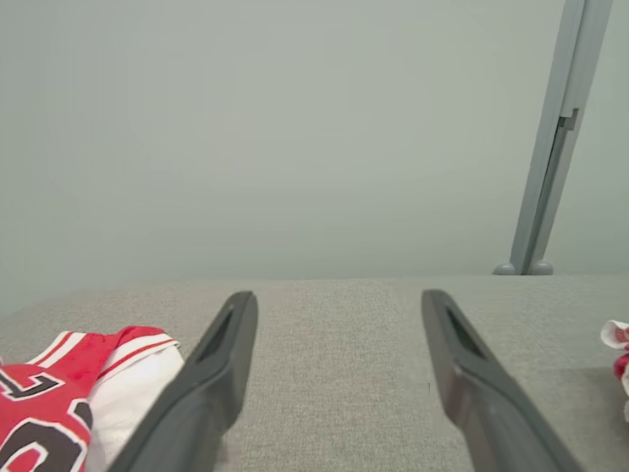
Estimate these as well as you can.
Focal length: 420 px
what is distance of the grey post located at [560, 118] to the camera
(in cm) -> 63.1
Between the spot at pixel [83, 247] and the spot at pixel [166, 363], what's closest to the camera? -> spot at pixel [166, 363]
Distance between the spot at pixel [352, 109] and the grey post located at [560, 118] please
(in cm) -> 32.5
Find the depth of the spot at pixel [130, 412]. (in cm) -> 23.7
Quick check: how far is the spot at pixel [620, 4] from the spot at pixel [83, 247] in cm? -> 90.5
